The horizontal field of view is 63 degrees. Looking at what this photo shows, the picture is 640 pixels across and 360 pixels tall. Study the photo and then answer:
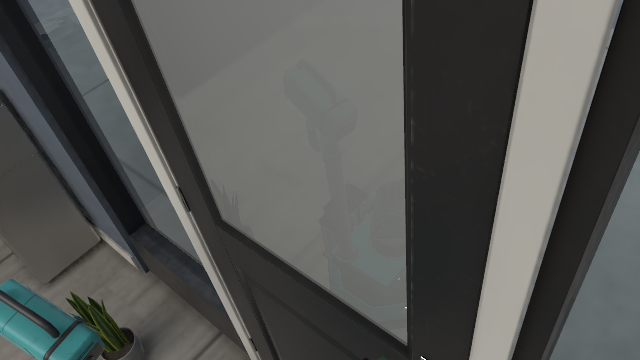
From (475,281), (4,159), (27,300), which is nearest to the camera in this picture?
(475,281)

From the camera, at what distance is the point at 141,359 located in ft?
7.048

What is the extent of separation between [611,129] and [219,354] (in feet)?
6.565

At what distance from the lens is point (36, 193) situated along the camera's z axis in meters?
2.260

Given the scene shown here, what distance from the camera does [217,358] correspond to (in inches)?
84.11

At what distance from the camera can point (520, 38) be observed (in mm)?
409

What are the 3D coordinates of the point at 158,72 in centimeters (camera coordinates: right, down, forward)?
(-29.6, -19.7, 95.6)

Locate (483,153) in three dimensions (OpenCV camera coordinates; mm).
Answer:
(161, -26, 514)

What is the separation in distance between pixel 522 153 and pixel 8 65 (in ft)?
5.550

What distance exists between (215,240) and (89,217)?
4.919 ft

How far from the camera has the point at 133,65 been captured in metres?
0.986

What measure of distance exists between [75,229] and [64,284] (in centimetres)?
27.0

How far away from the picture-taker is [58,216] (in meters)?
2.389

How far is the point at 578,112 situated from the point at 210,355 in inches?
79.60

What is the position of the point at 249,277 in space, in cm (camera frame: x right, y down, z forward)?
(-19.0, 26.2, 140.4)

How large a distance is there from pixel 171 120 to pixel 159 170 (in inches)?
9.82

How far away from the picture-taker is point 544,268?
567 mm

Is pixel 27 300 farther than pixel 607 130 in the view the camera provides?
Yes

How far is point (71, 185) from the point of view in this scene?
232.8 centimetres

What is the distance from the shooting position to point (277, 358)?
1.813 meters

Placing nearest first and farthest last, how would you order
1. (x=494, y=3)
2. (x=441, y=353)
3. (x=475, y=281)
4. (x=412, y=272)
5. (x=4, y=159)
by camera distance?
(x=494, y=3)
(x=475, y=281)
(x=412, y=272)
(x=441, y=353)
(x=4, y=159)

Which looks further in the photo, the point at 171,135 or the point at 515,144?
the point at 171,135
